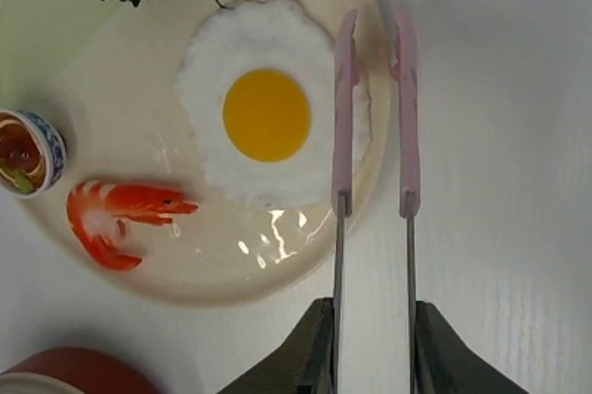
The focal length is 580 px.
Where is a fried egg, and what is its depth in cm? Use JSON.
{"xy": [274, 117], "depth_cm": 25.1}
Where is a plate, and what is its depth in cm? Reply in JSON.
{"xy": [82, 57], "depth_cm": 27.1}
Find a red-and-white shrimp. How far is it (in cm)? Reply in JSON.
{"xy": [117, 216], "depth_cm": 27.6}
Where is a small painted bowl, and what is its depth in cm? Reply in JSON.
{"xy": [22, 148], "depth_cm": 26.6}
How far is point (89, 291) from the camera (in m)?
0.317
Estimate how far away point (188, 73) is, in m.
0.258
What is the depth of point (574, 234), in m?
0.254
